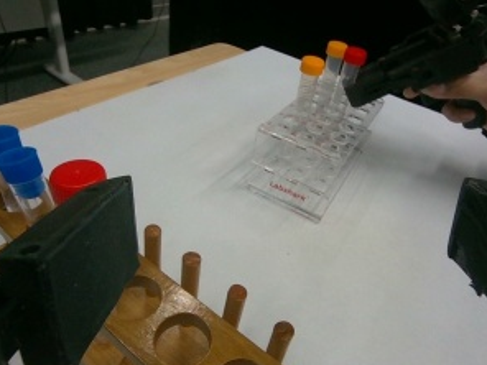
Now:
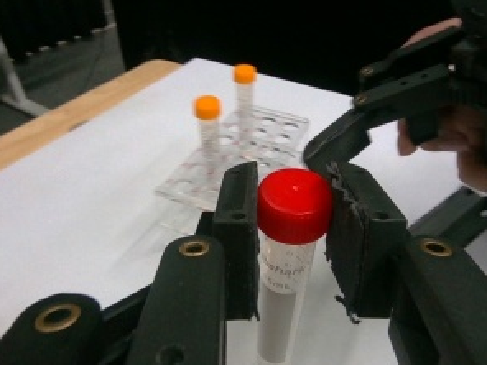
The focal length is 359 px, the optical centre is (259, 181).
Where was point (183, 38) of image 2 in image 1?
[231, 37]
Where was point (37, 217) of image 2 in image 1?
[130, 145]
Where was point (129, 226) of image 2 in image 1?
[212, 165]
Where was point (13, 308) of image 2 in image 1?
hidden
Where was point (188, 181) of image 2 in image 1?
[284, 126]
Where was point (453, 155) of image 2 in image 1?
out of view
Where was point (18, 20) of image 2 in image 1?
out of view
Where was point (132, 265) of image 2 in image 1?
[217, 195]
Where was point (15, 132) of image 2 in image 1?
[99, 79]
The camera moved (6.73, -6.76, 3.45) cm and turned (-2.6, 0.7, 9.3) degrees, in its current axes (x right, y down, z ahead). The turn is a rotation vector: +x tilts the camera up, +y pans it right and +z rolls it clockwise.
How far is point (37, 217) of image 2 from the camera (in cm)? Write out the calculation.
Match in image 1: (130, 145)
Lens distortion: small
Corrected for the turn = (130, 145) rotated by (2.6, -0.7, -9.3) degrees = (119, 150)
Disparity in x = 119 - 37 = 82 px
Pixels from centre = 119 - 259 = -140 px
Depth = (focal length * move right - pixels from centre * move ahead) / disparity = (359 * 6.73 - (-140) * 3.45) / 82 = (2416.07 - (-483)) / 82 = 2899.07 / 82 = 35.4 cm
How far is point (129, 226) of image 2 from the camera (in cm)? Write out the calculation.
Match in image 1: (212, 165)
Lens distortion: small
Corrected for the turn = (212, 165) rotated by (2.6, -0.7, -9.3) degrees = (204, 157)
Disparity in x = 204 - 129 = 75 px
Pixels from centre = 204 - 259 = -55 px
Depth = (focal length * move right - pixels from centre * move ahead) / disparity = (359 * 6.73 - (-55) * 3.45) / 75 = (2416.07 - (-189.75)) / 75 = 2605.82 / 75 = 34.7 cm
